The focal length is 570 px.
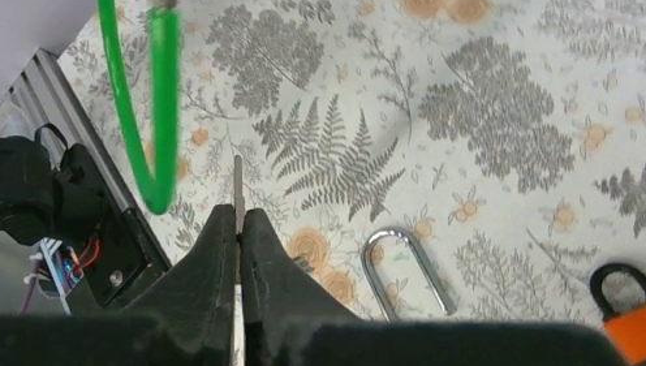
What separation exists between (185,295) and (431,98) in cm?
40.1

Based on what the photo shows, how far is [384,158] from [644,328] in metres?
0.204

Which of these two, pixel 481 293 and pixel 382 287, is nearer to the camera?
pixel 481 293

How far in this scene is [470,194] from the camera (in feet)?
1.409

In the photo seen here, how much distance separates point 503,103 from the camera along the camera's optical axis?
1.430 feet

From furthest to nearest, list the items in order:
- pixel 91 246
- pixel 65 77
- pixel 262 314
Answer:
pixel 65 77, pixel 91 246, pixel 262 314

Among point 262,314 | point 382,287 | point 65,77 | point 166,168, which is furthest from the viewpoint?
point 65,77

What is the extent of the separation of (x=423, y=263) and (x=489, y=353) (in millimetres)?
399

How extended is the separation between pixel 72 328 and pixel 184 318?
0.146 ft

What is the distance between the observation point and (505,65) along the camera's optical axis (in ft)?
1.452

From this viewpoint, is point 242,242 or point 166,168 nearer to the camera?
point 242,242

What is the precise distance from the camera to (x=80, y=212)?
1.813 feet

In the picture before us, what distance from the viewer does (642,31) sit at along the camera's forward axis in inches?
16.05

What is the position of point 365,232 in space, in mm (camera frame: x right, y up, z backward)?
(32, -39, -458)

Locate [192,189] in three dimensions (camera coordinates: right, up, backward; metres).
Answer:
(-0.131, -0.006, -0.550)

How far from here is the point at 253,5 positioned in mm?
577

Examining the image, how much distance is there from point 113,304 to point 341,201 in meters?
0.259

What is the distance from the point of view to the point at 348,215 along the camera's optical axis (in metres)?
0.468

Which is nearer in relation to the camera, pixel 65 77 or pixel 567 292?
pixel 567 292

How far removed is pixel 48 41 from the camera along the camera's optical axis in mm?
752

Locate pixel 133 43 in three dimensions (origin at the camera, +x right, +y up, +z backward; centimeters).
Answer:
(-23.1, 16.9, -65.4)

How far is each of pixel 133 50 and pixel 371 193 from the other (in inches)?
14.41

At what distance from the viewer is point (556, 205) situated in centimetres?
40.2
